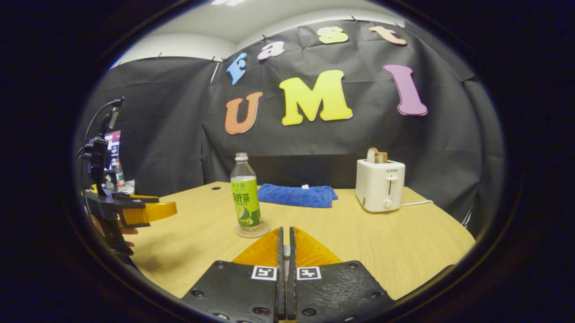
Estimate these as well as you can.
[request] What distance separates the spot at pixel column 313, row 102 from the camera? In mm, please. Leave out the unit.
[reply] 659
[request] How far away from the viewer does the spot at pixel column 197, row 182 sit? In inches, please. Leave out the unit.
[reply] 44.1
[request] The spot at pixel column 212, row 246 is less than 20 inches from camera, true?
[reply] Yes
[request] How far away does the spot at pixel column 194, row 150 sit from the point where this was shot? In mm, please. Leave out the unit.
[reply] 1091
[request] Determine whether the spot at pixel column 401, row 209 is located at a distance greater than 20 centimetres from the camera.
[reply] Yes
